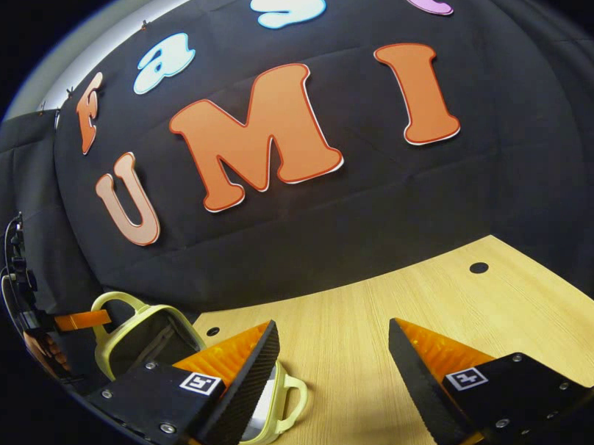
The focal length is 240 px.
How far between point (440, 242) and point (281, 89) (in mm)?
610

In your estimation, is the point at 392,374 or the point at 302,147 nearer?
the point at 392,374

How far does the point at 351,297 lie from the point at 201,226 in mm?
462

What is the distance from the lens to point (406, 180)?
496 millimetres

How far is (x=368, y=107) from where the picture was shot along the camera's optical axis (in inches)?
16.95

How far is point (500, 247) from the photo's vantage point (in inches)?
19.33

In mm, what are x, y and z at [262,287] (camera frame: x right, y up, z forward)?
(-106, -221, 676)

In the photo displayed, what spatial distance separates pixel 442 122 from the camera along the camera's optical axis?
0.42 m

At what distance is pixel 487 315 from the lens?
0.33m

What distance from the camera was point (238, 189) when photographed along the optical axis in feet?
1.75

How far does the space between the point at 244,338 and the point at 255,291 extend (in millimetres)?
593

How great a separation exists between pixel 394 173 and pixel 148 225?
2.262ft

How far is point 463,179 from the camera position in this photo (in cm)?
47.6

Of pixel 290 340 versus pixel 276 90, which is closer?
pixel 276 90

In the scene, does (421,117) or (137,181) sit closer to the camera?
(421,117)

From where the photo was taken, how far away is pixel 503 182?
0.46 metres

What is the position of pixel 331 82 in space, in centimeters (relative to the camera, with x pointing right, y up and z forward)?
(6.4, 34.1, 41.4)

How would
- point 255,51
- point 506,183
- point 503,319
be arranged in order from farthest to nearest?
point 506,183 > point 255,51 > point 503,319

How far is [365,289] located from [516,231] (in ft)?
1.87

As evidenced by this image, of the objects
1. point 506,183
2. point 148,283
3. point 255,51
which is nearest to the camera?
point 255,51

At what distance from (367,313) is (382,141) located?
1.536ft

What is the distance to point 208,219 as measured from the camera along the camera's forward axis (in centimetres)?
57.8

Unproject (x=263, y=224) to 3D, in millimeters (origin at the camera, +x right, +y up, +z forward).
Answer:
(-83, -5, 574)
